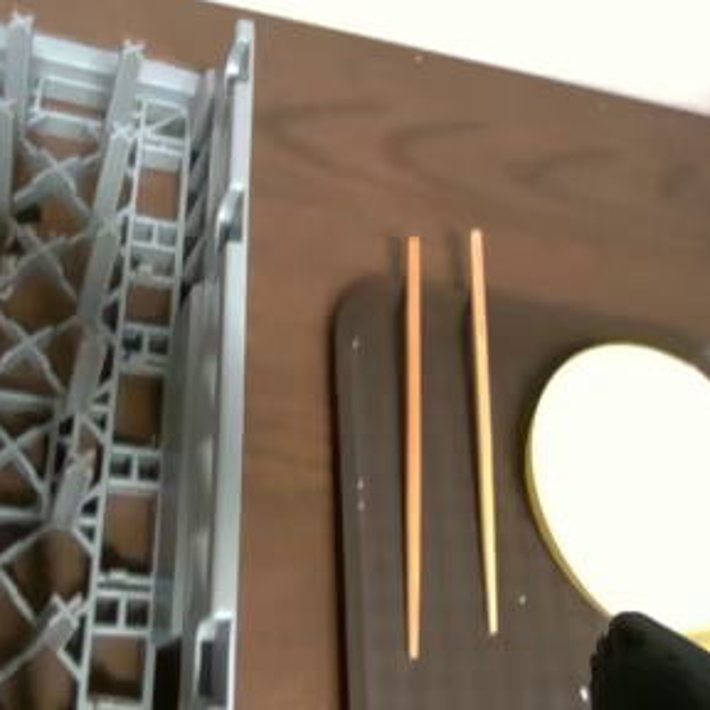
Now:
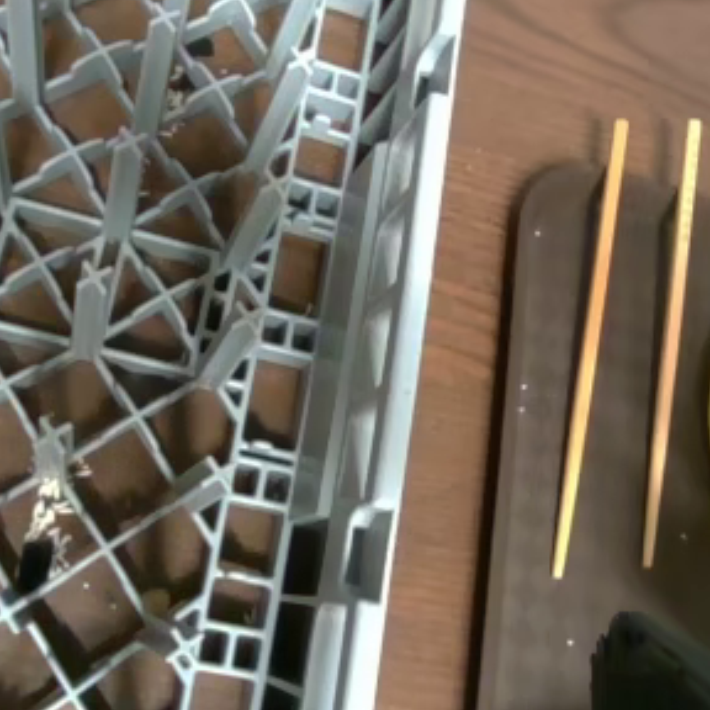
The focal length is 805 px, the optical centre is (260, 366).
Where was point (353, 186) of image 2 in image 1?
[179, 323]
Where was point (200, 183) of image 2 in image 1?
[37, 338]
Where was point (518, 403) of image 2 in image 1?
[357, 500]
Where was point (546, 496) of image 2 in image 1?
[393, 582]
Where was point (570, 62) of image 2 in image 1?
[364, 192]
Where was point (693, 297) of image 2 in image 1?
[497, 381]
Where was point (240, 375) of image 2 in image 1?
[91, 512]
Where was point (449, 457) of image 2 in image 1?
[299, 559]
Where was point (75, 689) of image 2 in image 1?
out of view
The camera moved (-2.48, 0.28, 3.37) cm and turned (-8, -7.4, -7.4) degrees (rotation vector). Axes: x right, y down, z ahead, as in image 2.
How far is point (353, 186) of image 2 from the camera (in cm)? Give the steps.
In image 1: (179, 323)
Lens distortion: small
Corrected for the turn = (179, 323) rotated by (8, 7.4, 7.4) degrees = (296, 206)
Disparity in x = 296 - 353 = -57 px
Pixels from centre = 296 - 260 = 36 px
Depth = (focal length · move right - pixels from centre · move ahead) / disparity = (805 · (-2.48) - 36 · 3.37) / (-57) = (-1996.4 - 121.32) / (-57) = -2117.72 / (-57) = 37.2 cm
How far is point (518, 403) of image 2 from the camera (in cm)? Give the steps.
In image 1: (357, 500)
Lens distortion: small
Corrected for the turn = (357, 500) rotated by (8, 7.4, 7.4) degrees = (451, 406)
Disparity in x = 451 - 518 = -67 px
Pixels from centre = 451 - 260 = 191 px
Depth = (focal length · move right - pixels from centre · move ahead) / disparity = (805 · (-2.48) - 191 · 3.37) / (-67) = (-1996.4 - 643.67) / (-67) = -2640.07 / (-67) = 39.4 cm
